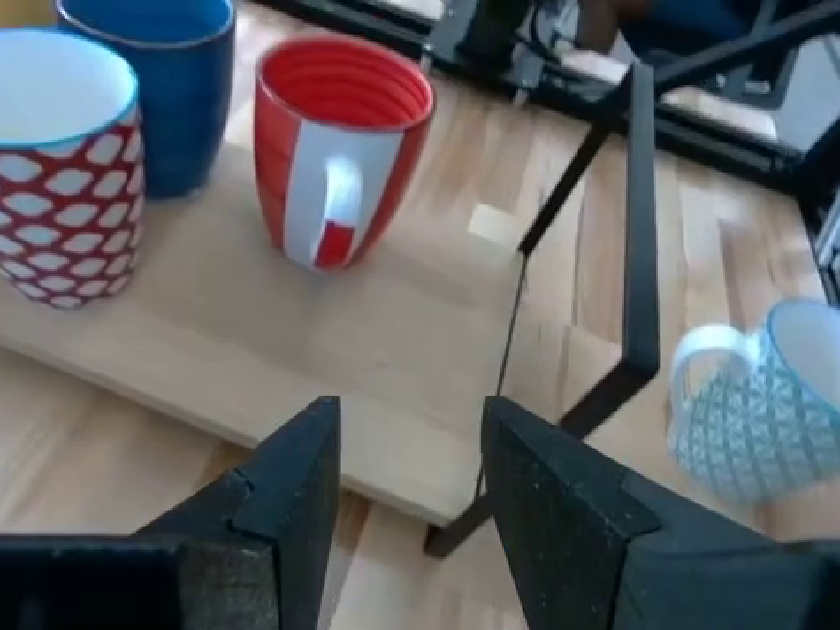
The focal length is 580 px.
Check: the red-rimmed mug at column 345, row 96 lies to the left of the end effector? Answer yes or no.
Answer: Yes.
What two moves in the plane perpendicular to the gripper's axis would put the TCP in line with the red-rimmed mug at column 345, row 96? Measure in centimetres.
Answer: Left 2.3 centimetres / up 6.5 centimetres.
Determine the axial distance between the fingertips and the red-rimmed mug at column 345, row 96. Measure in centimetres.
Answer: ~24.3 centimetres.
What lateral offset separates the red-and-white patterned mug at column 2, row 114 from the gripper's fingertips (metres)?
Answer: Left 0.155 metres.
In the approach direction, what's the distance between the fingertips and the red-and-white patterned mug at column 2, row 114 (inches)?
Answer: ~5.6 inches.
